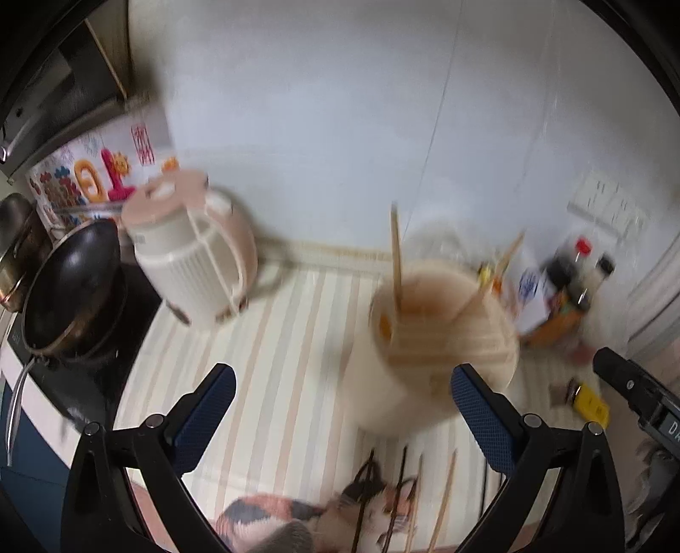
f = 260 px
How far into the scene is the spot at <335, 317>, counting from the camera, in inches? A rough figure will do.
Answer:
18 inches
Where along the depth axis is the spot at <392, 183>, counting from the camera, in inches? A rough figure will do.
Answer:
14 inches
am i right that the spot at <176, 354> is further from camera than the spot at <221, 197>
True or false?
Answer:
true
Given 10 inches, is the spot at <299, 260> nearer the camera than that? True or false?
Answer:
false
the spot at <221, 440> further than 7 inches from cam
True or false?
Answer:
true
